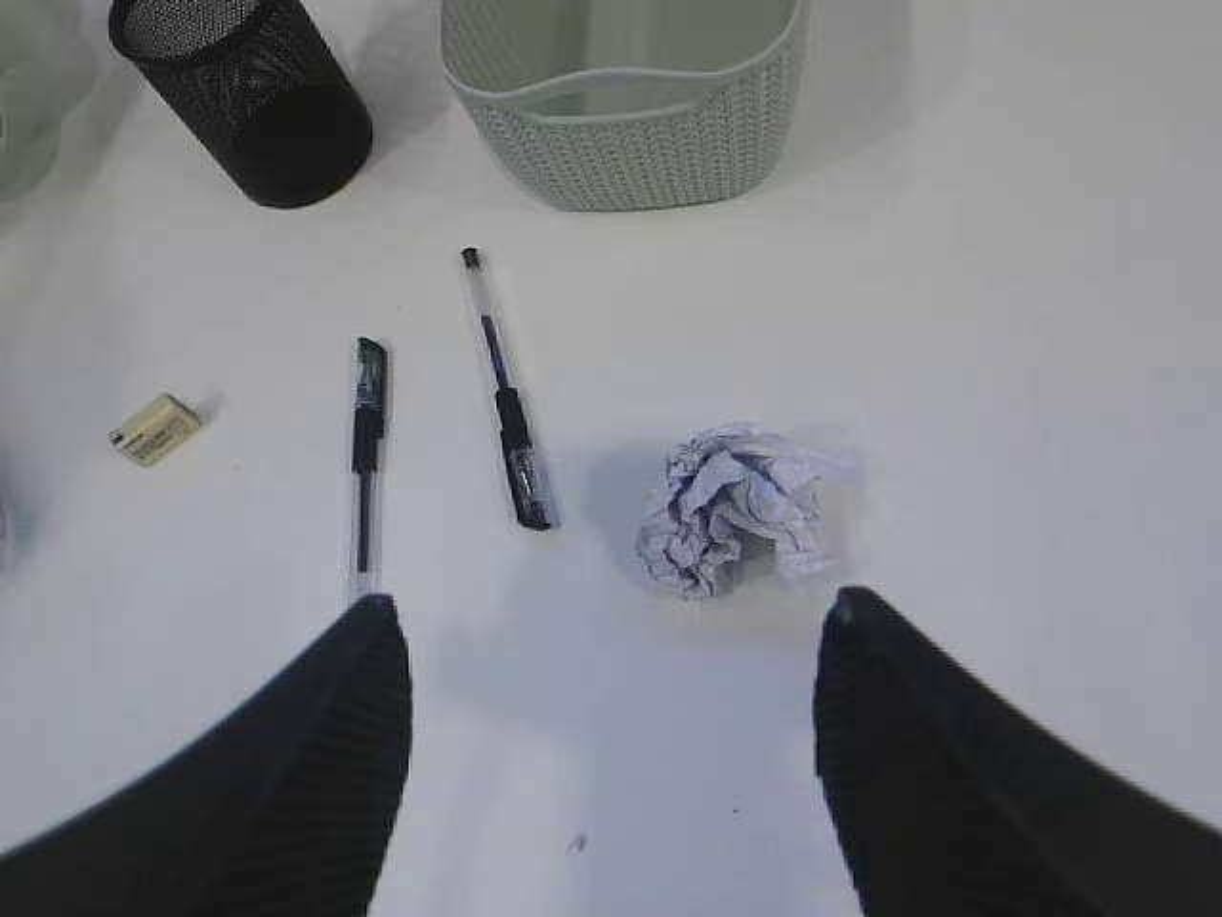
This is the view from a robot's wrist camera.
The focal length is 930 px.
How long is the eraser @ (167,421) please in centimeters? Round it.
3

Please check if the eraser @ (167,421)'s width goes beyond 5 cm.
No

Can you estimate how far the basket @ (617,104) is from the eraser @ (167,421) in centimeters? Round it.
25

